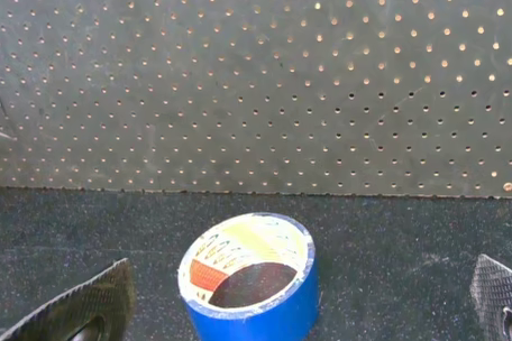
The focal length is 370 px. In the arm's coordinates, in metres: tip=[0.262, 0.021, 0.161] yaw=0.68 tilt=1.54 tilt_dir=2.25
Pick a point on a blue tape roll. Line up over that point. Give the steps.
Blue tape roll: pixel (274, 323)
Going straight down, the gripper lands: below the image
Error right in the image ≈ -0.029 m
Error up in the image ≈ 0.064 m
Image right, in the arm's axes = (cos(yaw), sin(yaw)) = (cos(0.68), sin(0.68)) = (0.778, 0.629)
Image up, in the arm's axes = (-sin(yaw), cos(yaw)) = (-0.629, 0.778)
Move = error right × image right + error up × image up = -0.029 × (0.778, 0.629) + 0.064 × (-0.629, 0.778) = (-0.063, 0.032) m
New position = tip + move = (0.262, 0.021) + (-0.063, 0.032) = (0.199, 0.053) m
Distance to move = √((-0.063)² + 0.032²) = 0.071 m
Lined up before moving (within 0.02 m)? 0.071 ≥ 0.02, so no
